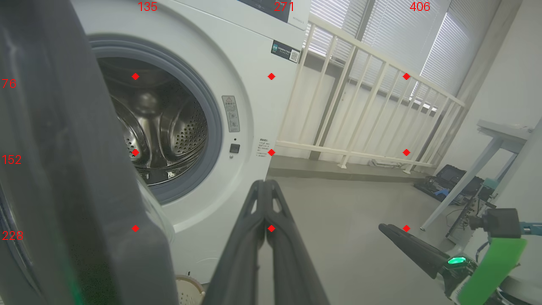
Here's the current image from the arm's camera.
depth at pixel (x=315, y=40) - 1.29 meters
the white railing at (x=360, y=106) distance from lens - 1.56 meters
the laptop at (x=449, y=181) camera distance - 2.05 meters
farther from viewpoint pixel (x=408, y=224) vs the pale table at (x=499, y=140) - pixel (x=408, y=224)
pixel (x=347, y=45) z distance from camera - 1.36 meters
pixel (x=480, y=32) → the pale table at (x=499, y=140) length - 1.61 meters
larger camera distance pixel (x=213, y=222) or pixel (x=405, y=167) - pixel (x=405, y=167)
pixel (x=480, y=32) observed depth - 1.85 meters
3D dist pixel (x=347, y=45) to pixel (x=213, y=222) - 1.35 meters
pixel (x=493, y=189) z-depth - 1.06 meters
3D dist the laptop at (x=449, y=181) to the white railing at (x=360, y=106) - 1.39 meters
